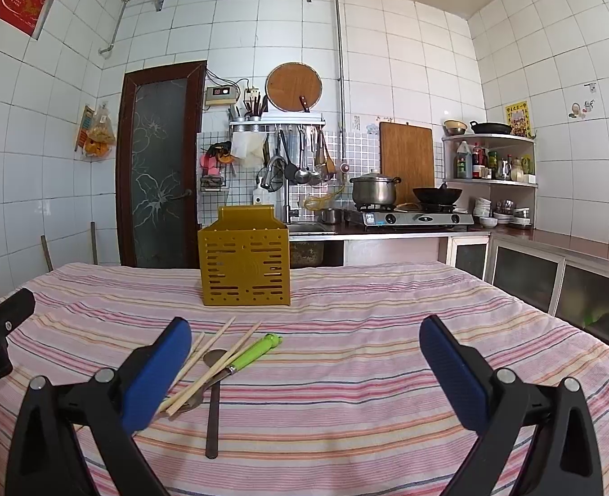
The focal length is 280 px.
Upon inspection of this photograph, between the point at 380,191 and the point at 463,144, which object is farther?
the point at 463,144

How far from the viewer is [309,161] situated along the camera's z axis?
1674 millimetres

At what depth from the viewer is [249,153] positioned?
1.54m

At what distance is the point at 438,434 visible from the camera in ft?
0.55

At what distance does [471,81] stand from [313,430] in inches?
105.23

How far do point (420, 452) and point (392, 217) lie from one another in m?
1.27

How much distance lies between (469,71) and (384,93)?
3.258 ft

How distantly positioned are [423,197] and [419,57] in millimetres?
1227

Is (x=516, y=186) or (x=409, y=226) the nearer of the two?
(x=409, y=226)

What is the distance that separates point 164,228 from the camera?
67.65 inches

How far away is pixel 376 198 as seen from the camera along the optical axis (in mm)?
1408

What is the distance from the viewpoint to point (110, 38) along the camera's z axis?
127.6 centimetres

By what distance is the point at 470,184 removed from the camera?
187.6cm

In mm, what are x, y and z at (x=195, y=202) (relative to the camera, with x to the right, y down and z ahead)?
(-714, -295, 1700)

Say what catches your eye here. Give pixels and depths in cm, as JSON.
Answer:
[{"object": "green-handled knife", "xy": [253, 352], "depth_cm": 30.2}, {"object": "dark-handled spoon", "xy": [213, 409], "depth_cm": 21.2}]

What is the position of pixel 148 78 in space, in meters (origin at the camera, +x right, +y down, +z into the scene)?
(-1.119, -1.197, 1.473)

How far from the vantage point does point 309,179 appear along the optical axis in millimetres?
1647

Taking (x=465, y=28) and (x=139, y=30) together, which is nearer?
(x=139, y=30)
